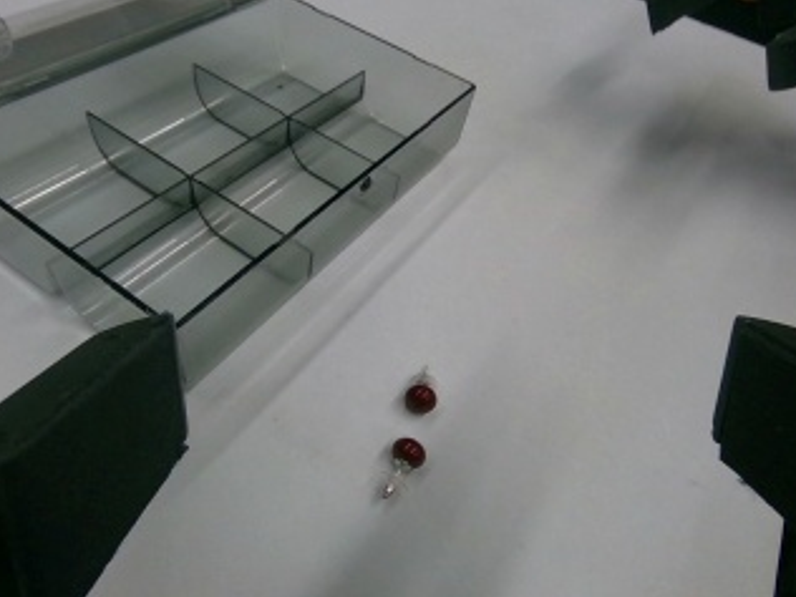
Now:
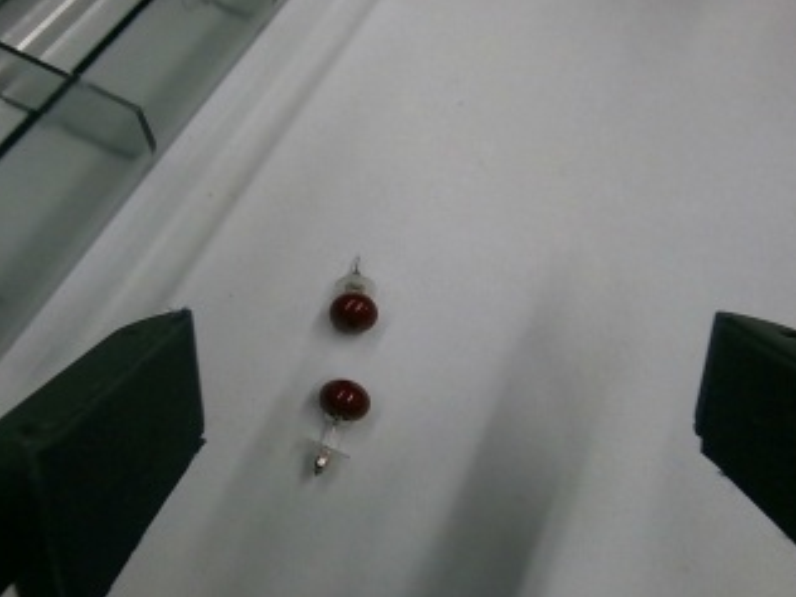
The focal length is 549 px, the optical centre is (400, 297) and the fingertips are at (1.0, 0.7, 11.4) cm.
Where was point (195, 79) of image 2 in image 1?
[338, 240]
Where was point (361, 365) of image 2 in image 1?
[422, 433]
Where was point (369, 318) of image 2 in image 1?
[430, 403]
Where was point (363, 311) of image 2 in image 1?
[428, 397]
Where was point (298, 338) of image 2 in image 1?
[380, 410]
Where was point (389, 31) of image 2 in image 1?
[461, 228]
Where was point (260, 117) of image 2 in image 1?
[371, 269]
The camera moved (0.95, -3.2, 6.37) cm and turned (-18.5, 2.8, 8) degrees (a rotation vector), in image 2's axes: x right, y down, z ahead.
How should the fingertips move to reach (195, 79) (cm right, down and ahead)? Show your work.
In image 1: (338, 240)
Lens distortion: small
Without the rotation = (338, 240) rotated by (18.5, -2.8, -8) degrees = (282, 60)
Shift in x = 282 - 195 = 87 px
Pixels from centre = 282 - 400 = -118 px
Depth = (focal length * move right - pixels from centre * move ahead) / shift = (549 * 0.95 - (-118) * 6.37) / 87 = (521.55 - (-751.66)) / 87 = 1273.21 / 87 = 14.6 cm
Right of the camera = (x - centre x) * depth / focal length = (195 - 400) * 14.6 / 549 = -5.5 cm
Down from the camera = (y - centre y) * depth / focal length = (79 - 297) * 14.6 / 549 = -5.8 cm
From the fingertips = (right, down, depth) - fingertips = (-5.5, -5.8, 14.6) - (1.0, 0.7, 11.4) = (-6.5, -6.5, 3.2) cm
Would closing now pinch that exact spot? no
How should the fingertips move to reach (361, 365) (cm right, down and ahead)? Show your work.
In image 1: (422, 433)
Lens distortion: small
Without the rotation = (422, 433) rotated by (18.5, -2.8, -8) degrees = (401, 251)
Shift in y = 251 - 365 = -114 px
Pixels from centre = 251 - 297 = -46 px
Depth = (focal length * move down - pixels from centre * move ahead) / shift = (549 * (-3.2) - (-46) * 6.37) / (-114) = (-1756.8 - (-293.02)) / (-114) = -1463.78 / (-114) = 12.8 cm
Right of the camera = (x - centre x) * depth / focal length = (361 - 400) * 12.8 / 549 = -0.9 cm
Down from the camera = (y - centre y) * depth / focal length = (365 - 297) * 12.8 / 549 = 1.6 cm
From the fingertips = (right, down, depth) - fingertips = (-0.9, 1.6, 12.8) - (1.0, 0.7, 11.4) = (-1.9, 0.9, 1.4) cm
Would closing now pinch that exact spot? maybe
